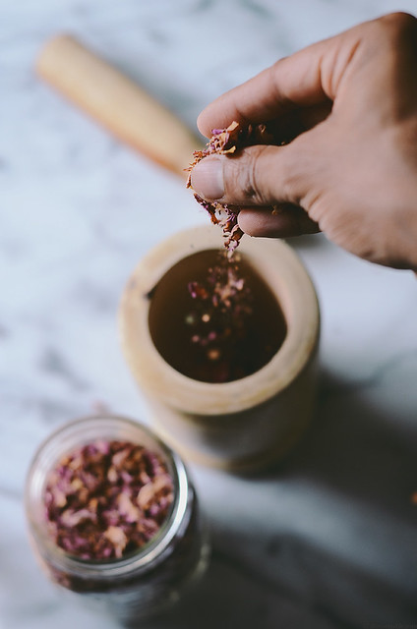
[INFO] the glass jar seen at column 143, row 565 - width: 74 mm
[INFO] the glass jar rim seen at column 88, row 436 width across: 71 mm
[INFO] estimated width of the wooden container: 104 mm
[INFO] the glass jar seen at column 143, row 565 distance from viewpoint: 465 mm
[INFO] the glass jar rim seen at column 88, row 436 depth: 510 mm
